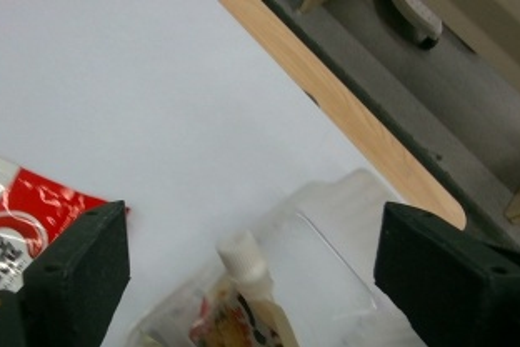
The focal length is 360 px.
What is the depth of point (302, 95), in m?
0.436
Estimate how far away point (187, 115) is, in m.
0.376
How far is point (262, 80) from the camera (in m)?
0.427
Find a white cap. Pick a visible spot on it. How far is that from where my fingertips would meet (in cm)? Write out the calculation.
Where the fingertips would meet: at (249, 221), depth ~ 11.2 cm
White cap: at (237, 249), depth ~ 15.4 cm
Forward = object depth - fingertip depth = 15.4 - 11.2 = 4.2 cm
Right of the fingertips ~ -0.2 cm
Down from the fingertips ~ 1.4 cm
Distance = sqrt(forward**2 + right**2 + down**2) = sqrt(4.2**2 + (-0.2)**2 + 1.4**2) = 4.4 cm
